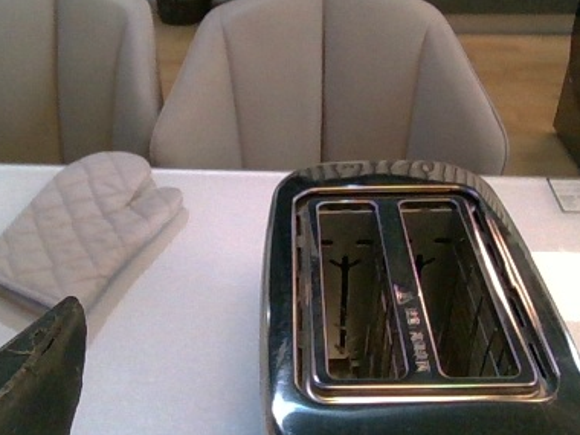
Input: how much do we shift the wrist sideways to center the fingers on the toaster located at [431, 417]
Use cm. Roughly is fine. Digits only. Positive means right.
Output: +6
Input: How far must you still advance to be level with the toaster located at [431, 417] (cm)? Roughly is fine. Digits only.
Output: 10
